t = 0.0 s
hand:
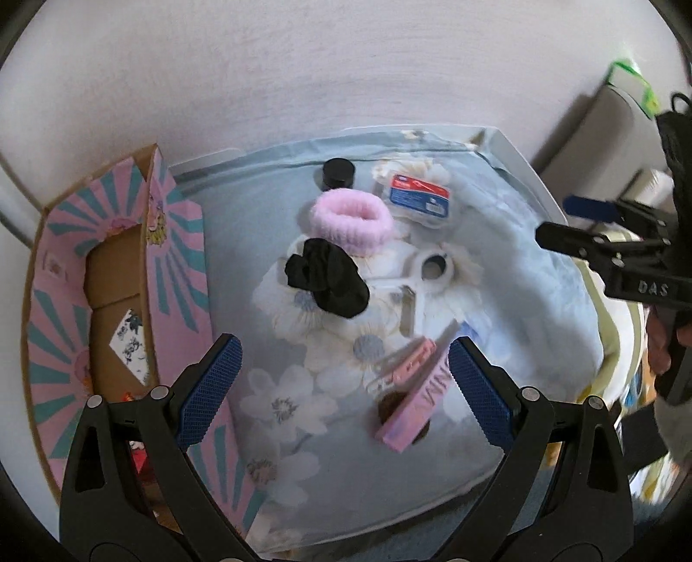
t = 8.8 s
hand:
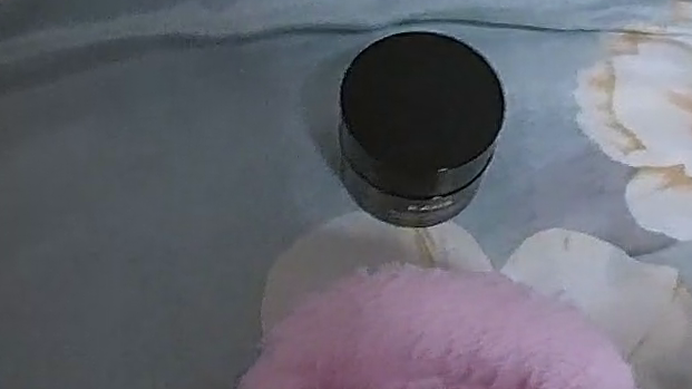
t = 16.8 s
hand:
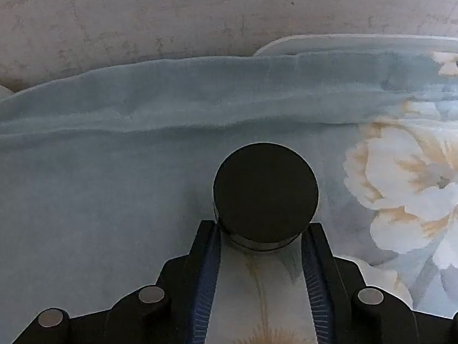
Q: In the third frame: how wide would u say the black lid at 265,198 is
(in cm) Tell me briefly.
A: 3.3 centimeters
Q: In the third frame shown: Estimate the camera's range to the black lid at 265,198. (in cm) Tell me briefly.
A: Somewhere near 10.7 centimeters.
